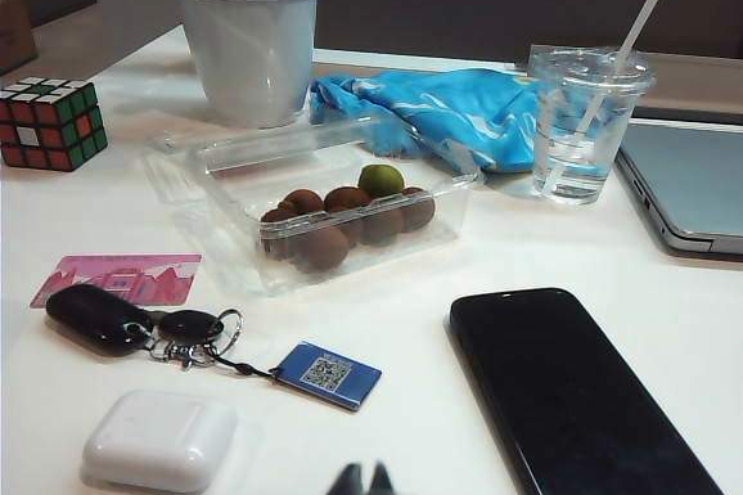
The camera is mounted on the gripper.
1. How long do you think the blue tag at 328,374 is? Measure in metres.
Approximately 0.051 metres.
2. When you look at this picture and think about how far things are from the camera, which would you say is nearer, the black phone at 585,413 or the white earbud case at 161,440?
The white earbud case sits closer.
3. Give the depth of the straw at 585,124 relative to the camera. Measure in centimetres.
Depth: 44.8 centimetres.
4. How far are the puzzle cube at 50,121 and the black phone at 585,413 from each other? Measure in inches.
I get 17.5 inches.
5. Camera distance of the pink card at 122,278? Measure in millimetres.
365 millimetres, roughly.
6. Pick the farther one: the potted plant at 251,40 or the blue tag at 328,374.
The potted plant is further away.
